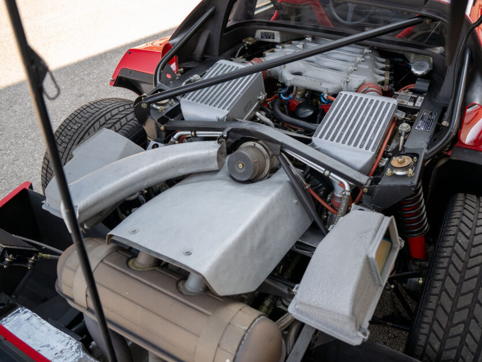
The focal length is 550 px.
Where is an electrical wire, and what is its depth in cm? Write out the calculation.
Pixel: (379, 156)
Edges: (356, 203), (396, 118)
Size in the image = √((396 - 356)² + (203 - 118)²) = 94 px
Actual size ≈ 27.2 cm
Distance from the camera = focal length · actual size / size in the image = 550 · 27.2 / 94 = 159.1 cm
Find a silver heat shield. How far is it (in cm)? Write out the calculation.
Pixel: (219, 228)
Edges: (109, 232), (310, 223)
Size in the image = √((310 - 109)² + (232 - 223)²) = 201 px
Actual size ≈ 50.3 cm
Distance from the camera = focal length · actual size / size in the image = 550 · 50.3 / 201 = 137.6 cm
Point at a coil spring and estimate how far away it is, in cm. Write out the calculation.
Pixel: (412, 215)
Edges: (410, 237), (418, 186)
Size in the image = √((418 - 410)² + (237 - 186)²) = 52 px
Actual size ≈ 15.2 cm
Distance from the camera = focal length · actual size / size in the image = 550 · 15.2 / 52 = 160.8 cm
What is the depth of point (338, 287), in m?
1.186
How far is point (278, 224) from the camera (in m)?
1.438
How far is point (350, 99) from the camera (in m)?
1.689
